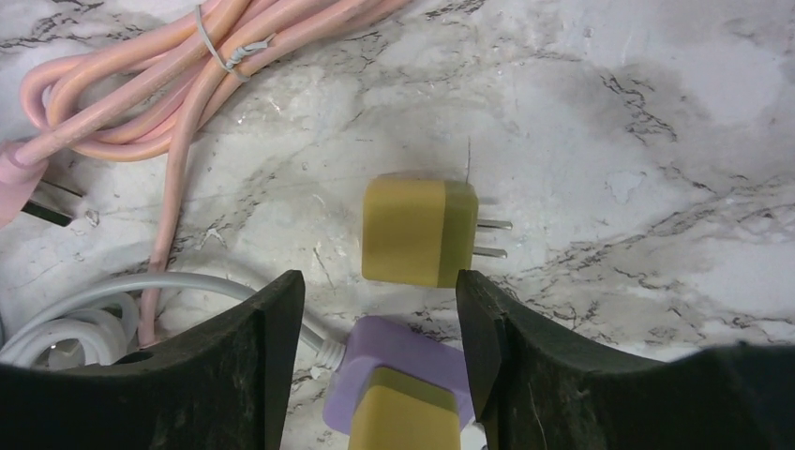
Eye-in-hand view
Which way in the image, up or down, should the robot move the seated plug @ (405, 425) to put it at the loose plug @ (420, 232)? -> up
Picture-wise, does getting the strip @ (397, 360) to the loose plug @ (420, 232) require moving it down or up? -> up
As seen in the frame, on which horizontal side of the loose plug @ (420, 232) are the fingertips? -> left
